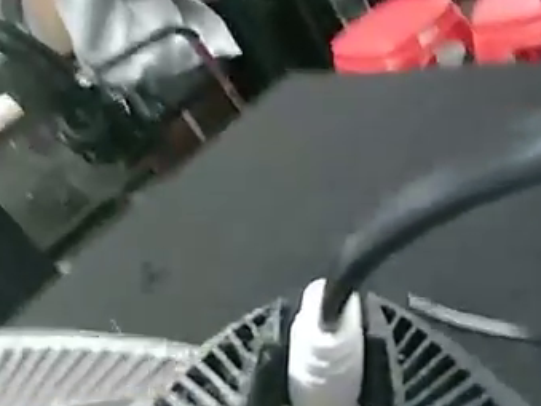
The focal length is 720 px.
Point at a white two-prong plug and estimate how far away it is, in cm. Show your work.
Location: (323, 374)
Edge pixels: (288, 370), (363, 370)
Size in the image = 363 − 288 = 75 px
Actual size ≈ 1.2 cm
Distance = focal length × actual size / size in the image = 720 × 1.2 / 75 = 11.5 cm
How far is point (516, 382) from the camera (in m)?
0.334
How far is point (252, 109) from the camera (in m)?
0.762
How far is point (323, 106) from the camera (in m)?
0.683
